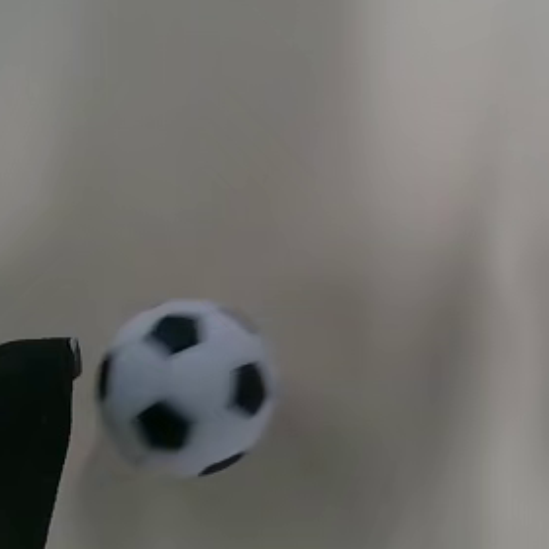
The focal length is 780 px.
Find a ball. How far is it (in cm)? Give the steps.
Location: (185, 387)
Endpoints: (97, 389), (275, 389)
Size in the image = 275 - 97 = 178 px
Real size ≈ 2.2 cm
Distance = focal length · real size / size in the image = 780 · 2.2 / 178 = 9.6 cm
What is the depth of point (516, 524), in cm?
11.4
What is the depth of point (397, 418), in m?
0.12
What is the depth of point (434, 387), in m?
0.12
